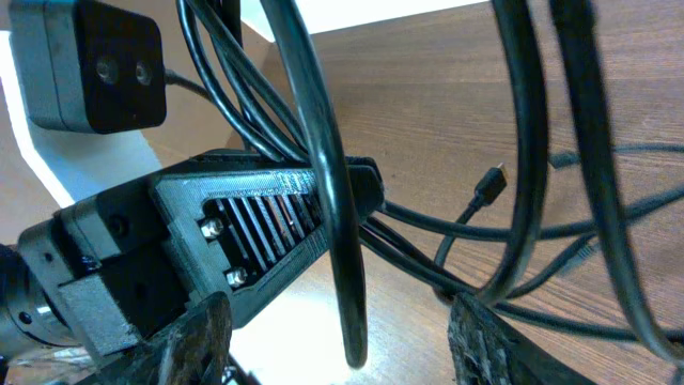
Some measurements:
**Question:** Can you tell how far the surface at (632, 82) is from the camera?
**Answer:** 37.9 cm

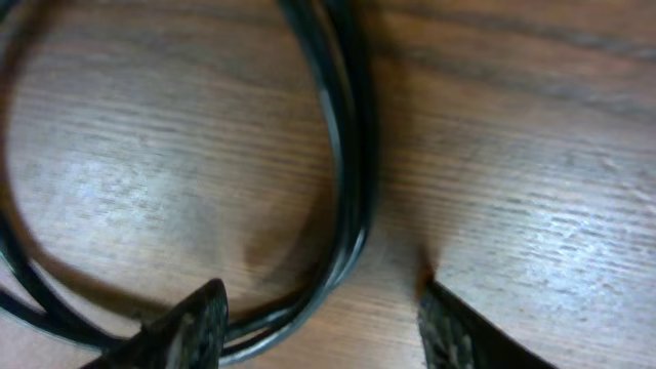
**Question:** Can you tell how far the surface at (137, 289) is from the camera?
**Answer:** 11.2 cm

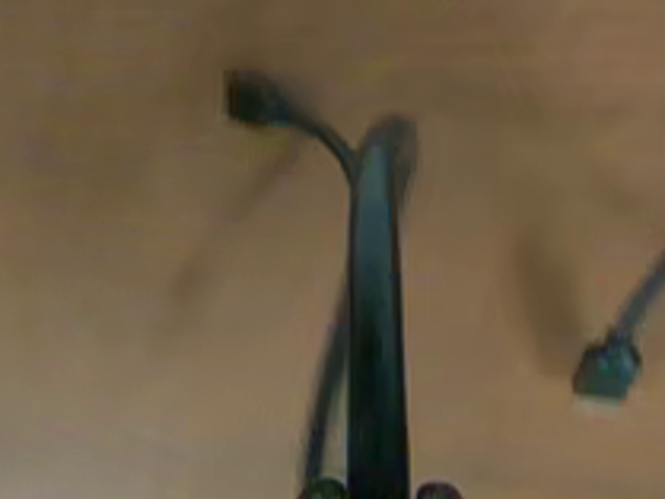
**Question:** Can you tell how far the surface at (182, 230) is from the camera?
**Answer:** 35.6 cm

